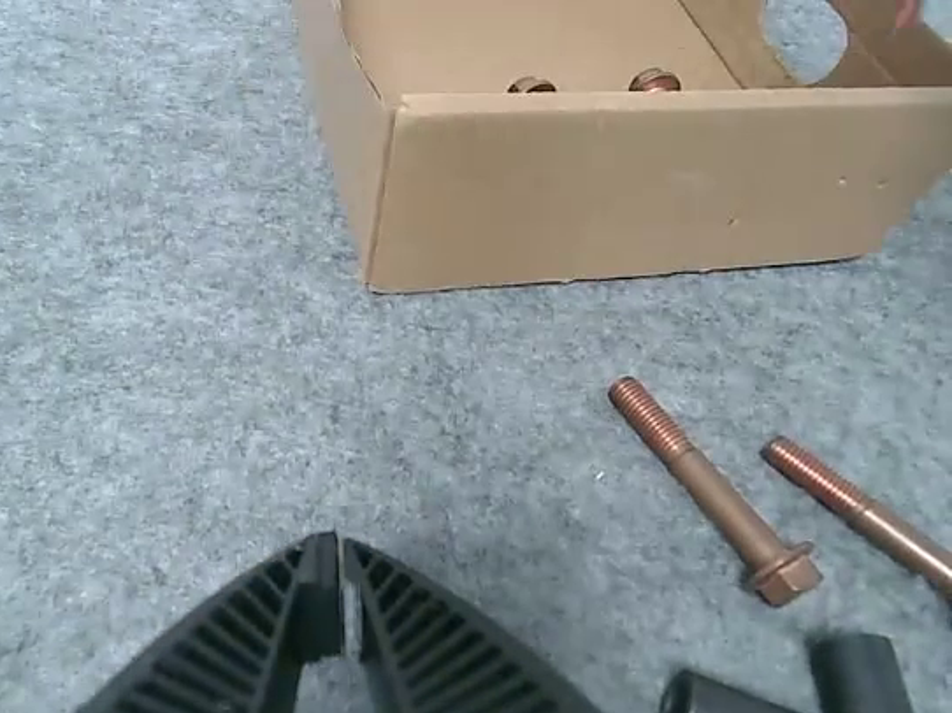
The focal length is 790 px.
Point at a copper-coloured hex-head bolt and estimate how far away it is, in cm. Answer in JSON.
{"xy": [782, 571], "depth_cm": 19.8}
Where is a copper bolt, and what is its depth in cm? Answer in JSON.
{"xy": [872, 518], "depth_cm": 21.9}
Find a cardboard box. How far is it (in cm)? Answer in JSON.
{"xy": [478, 185], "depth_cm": 21.9}
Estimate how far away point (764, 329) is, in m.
0.266
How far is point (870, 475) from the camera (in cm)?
23.8
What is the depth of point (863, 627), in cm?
21.0
